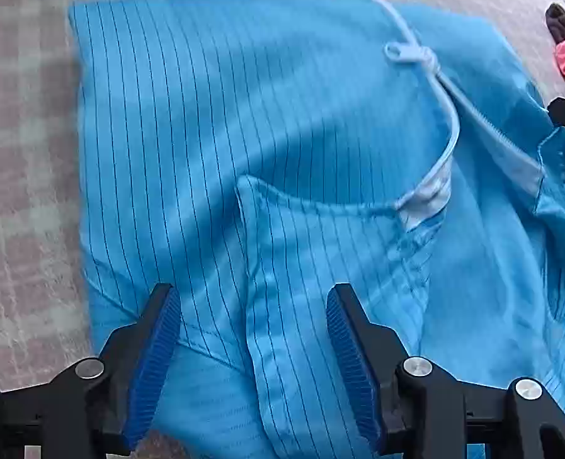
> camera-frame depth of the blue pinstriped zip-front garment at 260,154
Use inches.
Roughly 4.6 in from the viewpoint.
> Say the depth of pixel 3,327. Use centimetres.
10.6 cm.
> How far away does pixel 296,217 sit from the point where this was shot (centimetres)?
Around 11.8 cm.
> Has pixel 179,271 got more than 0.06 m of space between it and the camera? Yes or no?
Yes
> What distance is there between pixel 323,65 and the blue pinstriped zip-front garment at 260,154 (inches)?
Around 2.0 in, point to point.
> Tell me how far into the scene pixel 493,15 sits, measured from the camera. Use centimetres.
I'd say 32.4 cm.
